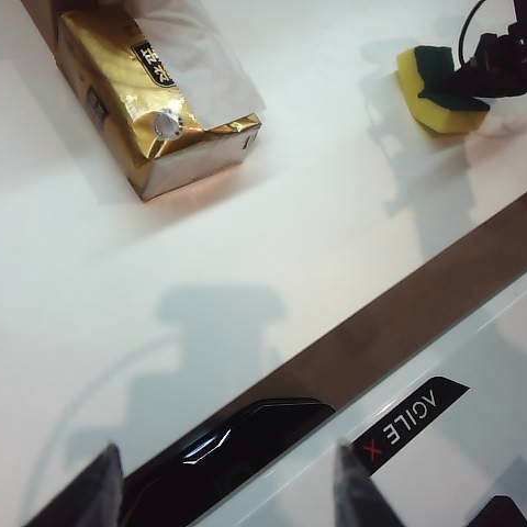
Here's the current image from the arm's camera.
Question: Suppose the logo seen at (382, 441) is pushed on its right side, camera view. Does it slide toward the tissue pack?
(1) no (2) yes
Answer: (2) yes

Question: When pixel columns are numbered from the right, which object has the smaller column index, the tissue pack or the logo?
(1) the logo (2) the tissue pack
Answer: (1) the logo

Question: After rotating the image 180 degrees, would the tissue pack be shown higher than the logo?
(1) no (2) yes
Answer: (1) no

